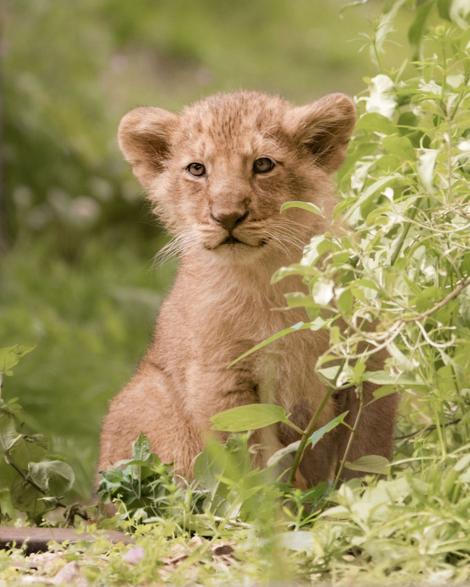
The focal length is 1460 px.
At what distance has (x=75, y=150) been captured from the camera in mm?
16469

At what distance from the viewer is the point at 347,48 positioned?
910 inches

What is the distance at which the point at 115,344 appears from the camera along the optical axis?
12727mm

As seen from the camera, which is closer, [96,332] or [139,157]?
[139,157]

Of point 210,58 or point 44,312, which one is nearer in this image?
point 44,312

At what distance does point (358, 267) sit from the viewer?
504cm

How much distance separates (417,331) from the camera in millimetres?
4773

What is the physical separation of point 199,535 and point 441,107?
1621 mm

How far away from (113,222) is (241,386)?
10.6m

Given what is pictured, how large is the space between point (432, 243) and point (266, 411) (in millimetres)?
786

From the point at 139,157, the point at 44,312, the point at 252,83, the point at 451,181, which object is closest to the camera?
the point at 451,181

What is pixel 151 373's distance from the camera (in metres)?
7.18

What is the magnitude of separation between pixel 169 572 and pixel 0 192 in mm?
11028

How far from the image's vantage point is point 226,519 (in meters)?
4.84

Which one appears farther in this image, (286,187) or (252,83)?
(252,83)

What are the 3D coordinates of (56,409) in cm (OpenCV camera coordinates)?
(-126, 82, 1039)

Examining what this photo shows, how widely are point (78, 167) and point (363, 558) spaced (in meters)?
12.6

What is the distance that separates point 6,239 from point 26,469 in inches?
371

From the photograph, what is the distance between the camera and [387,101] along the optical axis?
6.04m

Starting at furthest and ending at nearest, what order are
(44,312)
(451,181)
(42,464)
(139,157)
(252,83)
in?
(252,83) → (44,312) → (139,157) → (42,464) → (451,181)

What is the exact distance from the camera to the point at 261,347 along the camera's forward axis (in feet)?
20.5

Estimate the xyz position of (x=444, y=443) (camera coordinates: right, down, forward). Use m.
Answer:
(0.65, 0.46, 4.52)

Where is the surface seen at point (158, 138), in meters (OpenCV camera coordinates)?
(-0.37, -0.75, 7.09)
